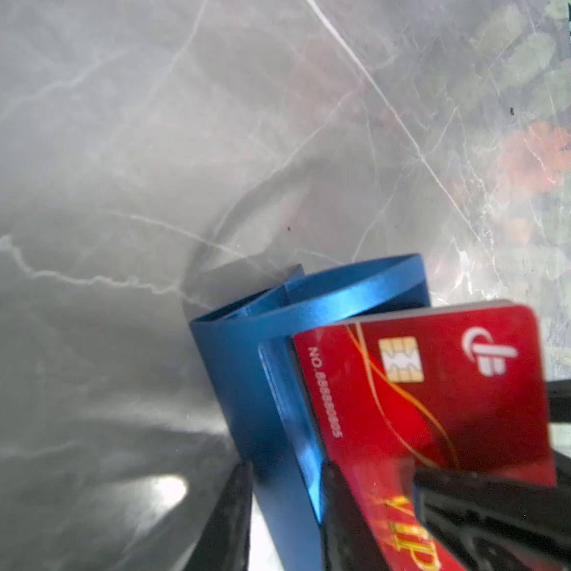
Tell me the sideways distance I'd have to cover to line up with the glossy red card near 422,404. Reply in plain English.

It comes to 3.1 cm to the right.

